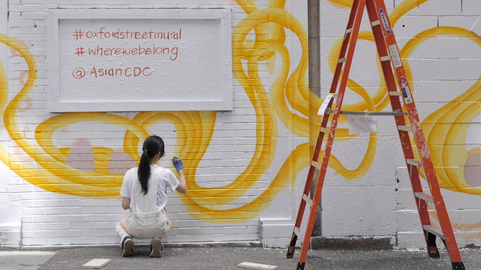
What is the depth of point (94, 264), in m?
4.246
